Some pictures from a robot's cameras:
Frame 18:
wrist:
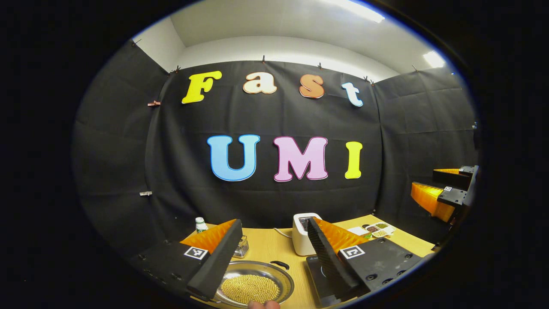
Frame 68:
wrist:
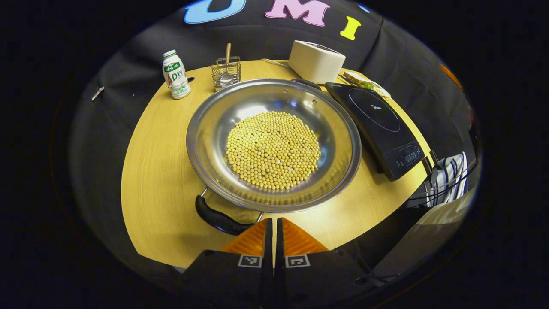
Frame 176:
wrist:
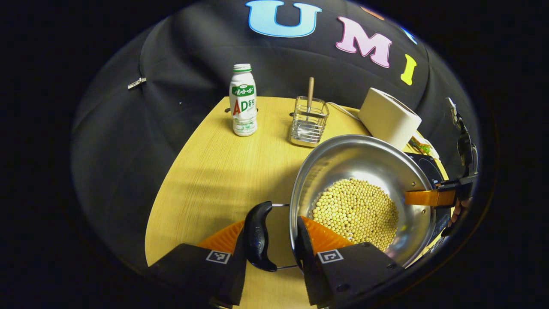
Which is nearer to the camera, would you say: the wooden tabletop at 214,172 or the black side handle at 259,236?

the black side handle

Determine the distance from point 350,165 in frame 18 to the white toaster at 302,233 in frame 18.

approximately 66.0 cm

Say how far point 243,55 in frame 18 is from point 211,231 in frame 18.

approximately 140.5 cm

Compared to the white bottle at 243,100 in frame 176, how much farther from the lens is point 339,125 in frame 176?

approximately 16.0 cm

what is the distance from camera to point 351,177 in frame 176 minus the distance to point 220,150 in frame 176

approximately -7.5 cm

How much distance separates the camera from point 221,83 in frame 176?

approximately 49.3 cm

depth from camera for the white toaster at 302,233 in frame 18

approximately 42.4 cm

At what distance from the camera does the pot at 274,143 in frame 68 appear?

approximately 23.9 cm

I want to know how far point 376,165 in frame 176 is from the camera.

approximately 21.0 cm

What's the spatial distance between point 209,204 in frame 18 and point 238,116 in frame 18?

approximately 68.3 cm

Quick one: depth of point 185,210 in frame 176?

approximately 18.4 cm

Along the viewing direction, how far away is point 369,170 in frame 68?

approximately 25.0 cm

